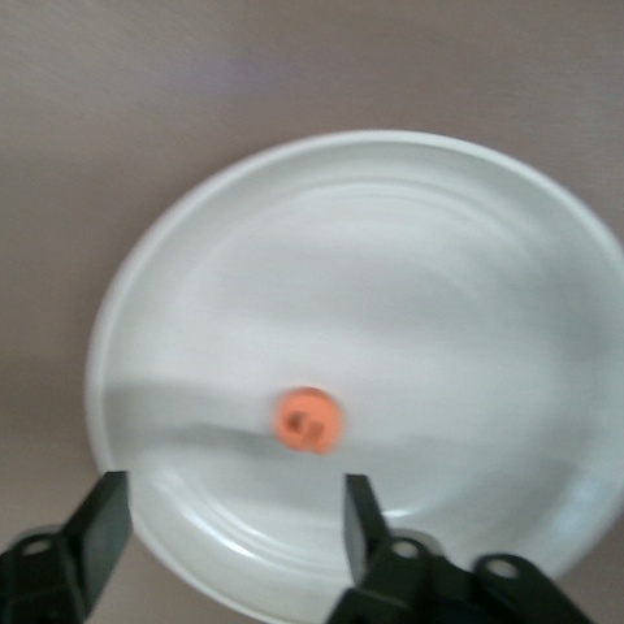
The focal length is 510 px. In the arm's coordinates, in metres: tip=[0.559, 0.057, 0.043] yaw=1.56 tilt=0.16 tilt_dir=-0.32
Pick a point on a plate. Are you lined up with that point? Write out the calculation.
Plate: pixel (412, 276)
Where the gripper would land: (249, 434)
Gap right in the image: about 0.061 m
Gap up in the image: about 0.066 m
Image right, in the arm's axes = (cos(yaw), sin(yaw)) = (cos(1.56), sin(1.56)) = (0.011, 1.000)
Image up, in the arm's axes = (-sin(yaw), cos(yaw)) = (-1.000, 0.011)
Move = gap right * image right + gap up * image up = 0.061 * (0.011, 1.000) + 0.066 * (-1.000, 0.011) = (-0.065, 0.062) m
New position = tip + move = (0.559, 0.057) + (-0.065, 0.062) = (0.494, 0.119) m
Length of the move = sqrt((-0.065)^2 + 0.062^2) = 0.090 m
Lined up (within 0.02 m)? 0.090 >= 0.02, so no
